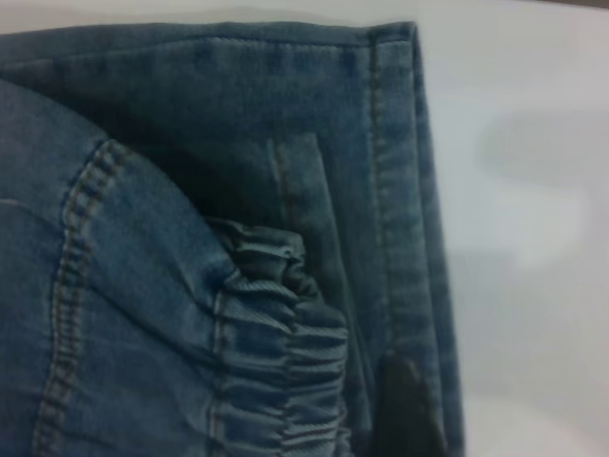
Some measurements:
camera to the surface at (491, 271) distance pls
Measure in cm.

around 26.8 cm

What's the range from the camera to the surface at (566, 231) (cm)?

around 26.2 cm

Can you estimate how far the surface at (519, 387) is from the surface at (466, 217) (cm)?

around 7.4 cm

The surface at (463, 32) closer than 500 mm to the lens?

yes

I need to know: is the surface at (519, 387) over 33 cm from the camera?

no

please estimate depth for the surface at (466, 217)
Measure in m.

around 0.270 m

